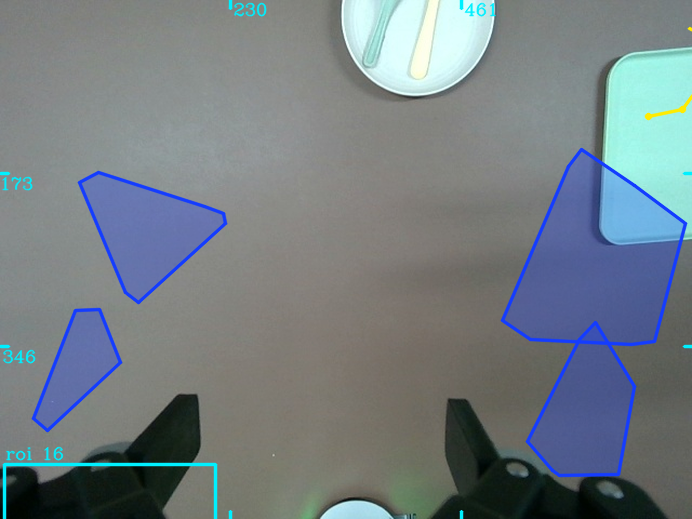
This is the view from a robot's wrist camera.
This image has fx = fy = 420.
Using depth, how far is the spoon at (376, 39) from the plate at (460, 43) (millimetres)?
The estimated distance from the plate at (460, 43) to the spoon at (376, 39) is 114 millimetres.
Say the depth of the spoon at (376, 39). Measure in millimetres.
The distance from the camera to the spoon at (376, 39) is 560 millimetres.
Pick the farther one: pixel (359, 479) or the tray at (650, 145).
When pixel (359, 479) and the tray at (650, 145) are compared by camera distance, the farther is pixel (359, 479).
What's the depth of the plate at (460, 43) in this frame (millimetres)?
The plate at (460, 43) has a depth from the camera of 566 millimetres.
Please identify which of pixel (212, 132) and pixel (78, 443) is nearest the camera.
In this photo, of pixel (212, 132) and pixel (78, 443), the one closer to the camera is pixel (212, 132).
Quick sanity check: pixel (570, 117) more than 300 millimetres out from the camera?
yes
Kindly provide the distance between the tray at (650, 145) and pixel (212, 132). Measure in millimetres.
Taking depth into account, the tray at (650, 145) and pixel (212, 132) are 629 millimetres apart.
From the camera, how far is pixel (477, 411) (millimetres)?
The depth of pixel (477, 411) is 693 millimetres.
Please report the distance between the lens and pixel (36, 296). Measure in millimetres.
The distance from the camera to pixel (36, 296) comes out to 641 millimetres.
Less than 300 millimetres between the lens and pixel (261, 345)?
no
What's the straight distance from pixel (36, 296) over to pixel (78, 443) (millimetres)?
The straight-line distance between pixel (36, 296) and pixel (78, 443) is 261 millimetres.
